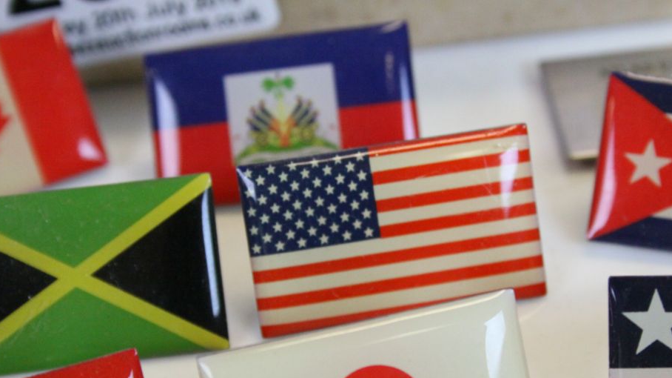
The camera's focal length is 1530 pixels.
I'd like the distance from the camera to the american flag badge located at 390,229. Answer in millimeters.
Approx. 127 mm

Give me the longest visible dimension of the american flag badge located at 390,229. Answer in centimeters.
Approx. 2.4 cm

